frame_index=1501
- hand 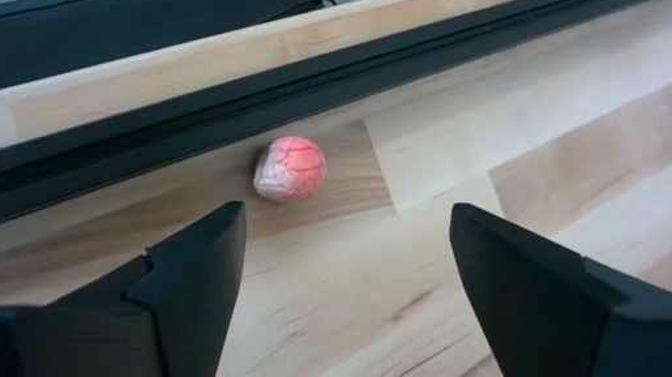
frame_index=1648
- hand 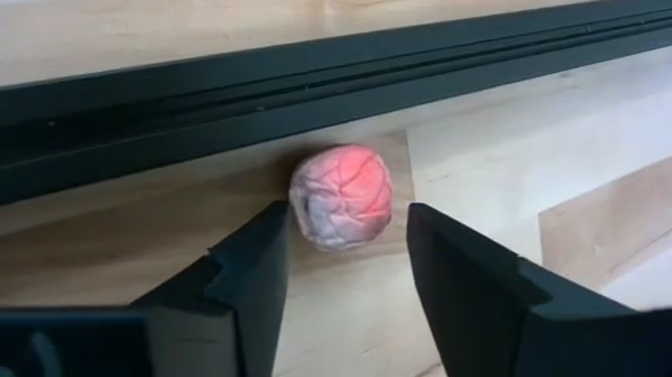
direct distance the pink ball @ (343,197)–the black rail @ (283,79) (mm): 32
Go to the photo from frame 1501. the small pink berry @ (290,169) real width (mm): 26
